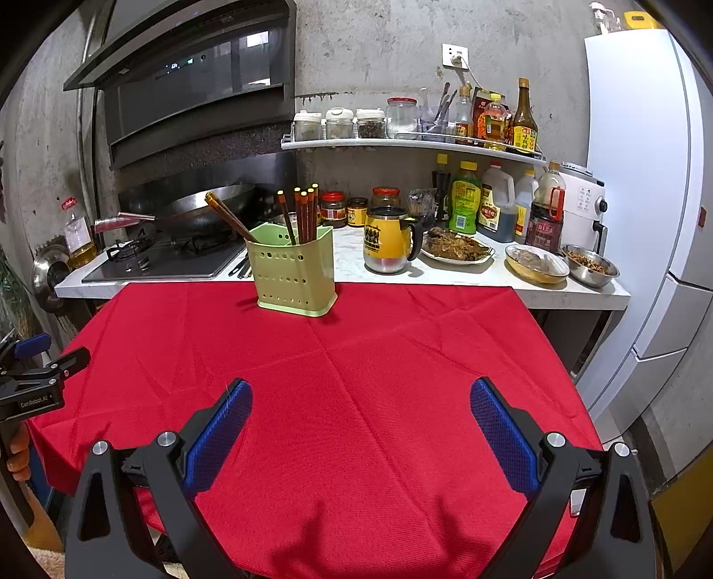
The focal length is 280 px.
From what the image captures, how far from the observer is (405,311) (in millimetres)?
472

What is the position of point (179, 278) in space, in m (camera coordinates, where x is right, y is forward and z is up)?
(-0.457, 0.588, 0.066)

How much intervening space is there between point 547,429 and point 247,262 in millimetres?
702

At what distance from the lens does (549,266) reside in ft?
1.856

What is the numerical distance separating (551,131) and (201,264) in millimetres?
1225

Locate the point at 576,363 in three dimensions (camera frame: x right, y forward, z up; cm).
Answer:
(79.1, 75.2, -21.7)

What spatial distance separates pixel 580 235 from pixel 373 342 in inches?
30.11

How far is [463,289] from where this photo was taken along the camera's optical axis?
530 mm

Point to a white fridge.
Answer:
[645, 187]

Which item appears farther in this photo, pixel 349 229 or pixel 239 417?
pixel 349 229

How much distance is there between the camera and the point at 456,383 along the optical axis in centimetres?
33.7

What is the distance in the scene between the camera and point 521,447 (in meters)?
0.065

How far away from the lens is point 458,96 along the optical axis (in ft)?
1.967

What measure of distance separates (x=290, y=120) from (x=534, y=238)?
2.753 ft

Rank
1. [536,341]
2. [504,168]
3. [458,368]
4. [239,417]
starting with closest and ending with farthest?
[239,417]
[458,368]
[536,341]
[504,168]

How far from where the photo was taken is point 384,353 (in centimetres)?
38.7

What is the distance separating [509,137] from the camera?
2.065 ft

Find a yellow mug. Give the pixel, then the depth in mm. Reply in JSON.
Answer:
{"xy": [387, 240], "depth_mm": 544}

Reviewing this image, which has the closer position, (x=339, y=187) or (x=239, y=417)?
(x=239, y=417)
